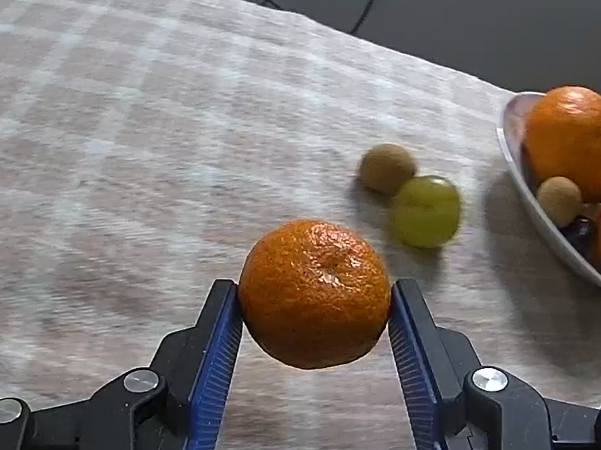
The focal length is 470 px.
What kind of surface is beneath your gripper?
A pale checked cloth
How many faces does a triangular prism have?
A triangular prism has five faces.
The mandarin at pixel <314, 291> less wide than 0.027 meters? Write 1 for yes and 0 for no.
0
Estimate the real-world distance between the green fruit at pixel <425, 211> and the pink checked cloth at pixel <36, 153>. Give it in m.
The segment joining the green fruit at pixel <425, 211> and the pink checked cloth at pixel <36, 153> has a length of 0.173 meters.
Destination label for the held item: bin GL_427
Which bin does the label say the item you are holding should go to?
The label says it should go to bin GL_427.
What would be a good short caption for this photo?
Gripper holding an orange citrus fruit
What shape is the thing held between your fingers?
It is round, like a slightly flattened ball.
For the mandarin at pixel <314, 291> and the pink checked cloth at pixel <36, 153>, whose distance to the camera is larger?
Measured from the camera, the farther of the mandarin at pixel <314, 291> and the pink checked cloth at pixel <36, 153> is the pink checked cloth.
